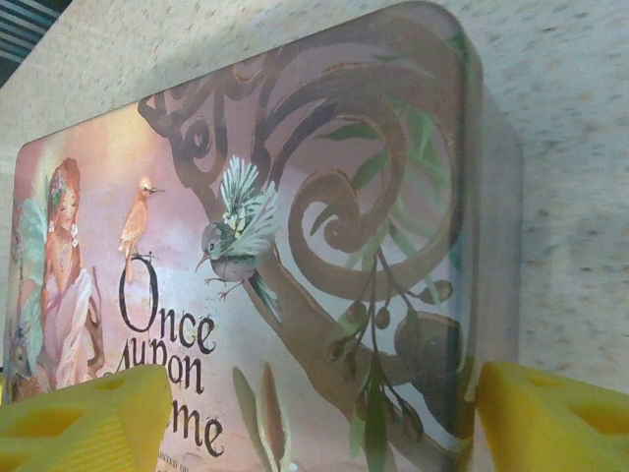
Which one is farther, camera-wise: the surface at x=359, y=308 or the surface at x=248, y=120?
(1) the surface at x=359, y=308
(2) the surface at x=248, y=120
2
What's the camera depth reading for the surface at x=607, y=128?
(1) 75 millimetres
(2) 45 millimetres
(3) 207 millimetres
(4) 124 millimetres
4
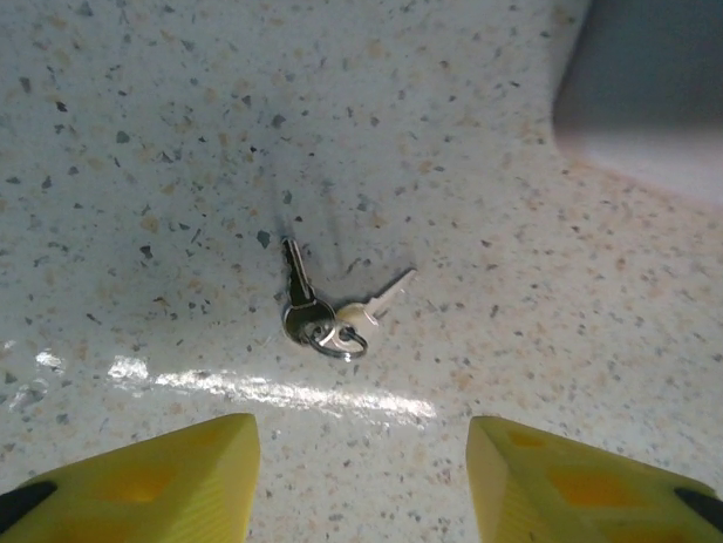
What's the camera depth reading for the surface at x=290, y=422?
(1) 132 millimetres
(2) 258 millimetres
1
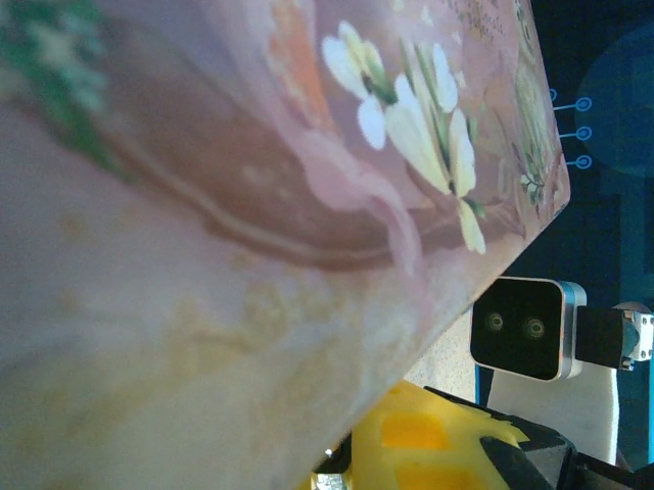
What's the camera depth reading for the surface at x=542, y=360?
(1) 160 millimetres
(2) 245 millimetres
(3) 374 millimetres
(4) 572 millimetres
1
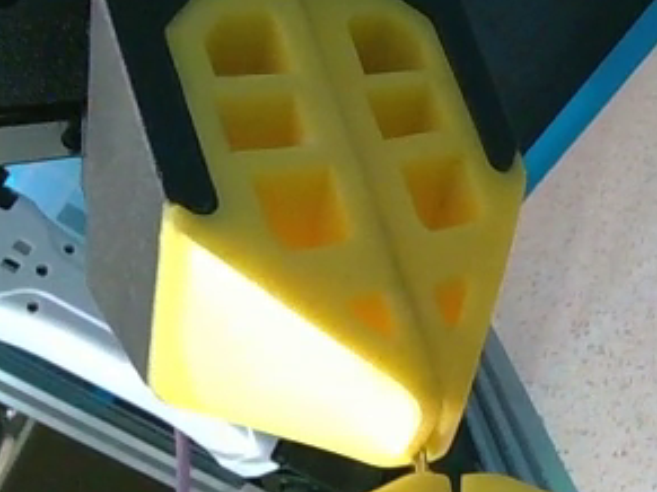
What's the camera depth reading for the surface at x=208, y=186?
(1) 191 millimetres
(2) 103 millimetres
2
